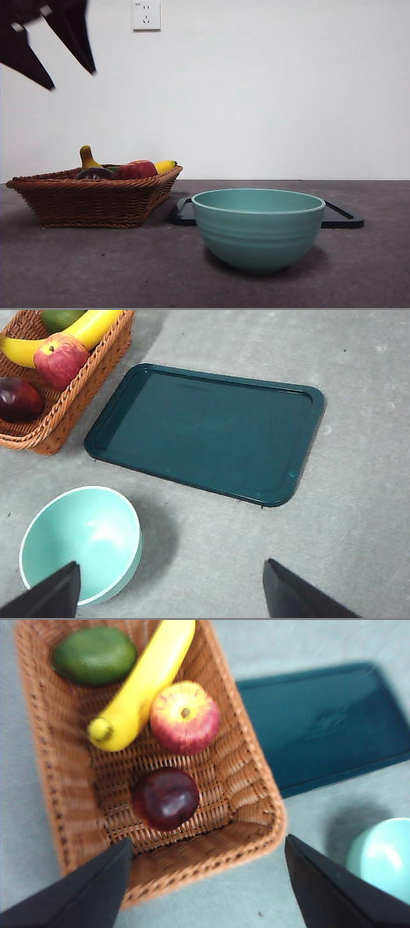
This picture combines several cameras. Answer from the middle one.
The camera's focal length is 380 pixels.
Depth-wise, along the approach, the dark tray at pixel (206, 433) lies in front of the fingers by 34.0 cm.
The gripper's remaining advance to be level with the plum at pixel (14, 398) is 38.8 cm.
